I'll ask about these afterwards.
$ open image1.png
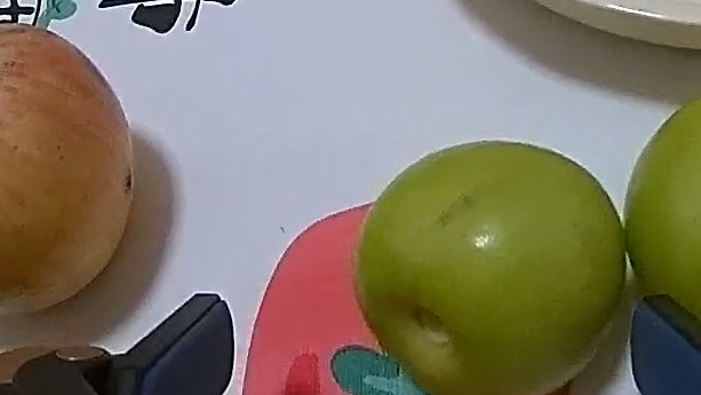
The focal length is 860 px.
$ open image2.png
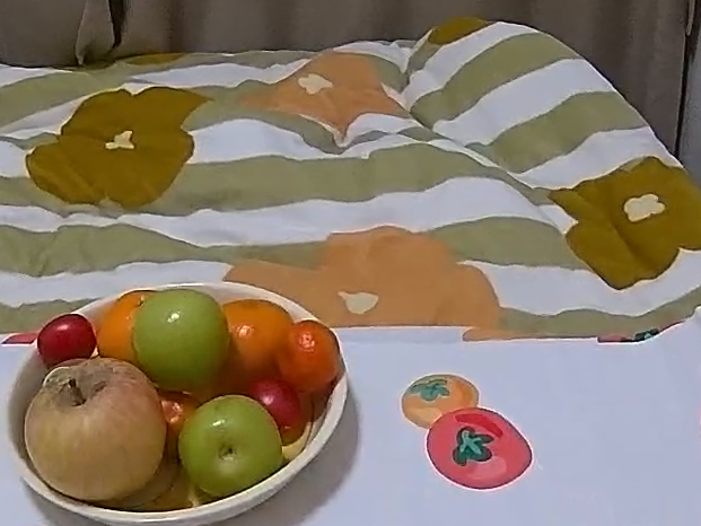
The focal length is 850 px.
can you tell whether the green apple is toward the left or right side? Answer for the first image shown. right
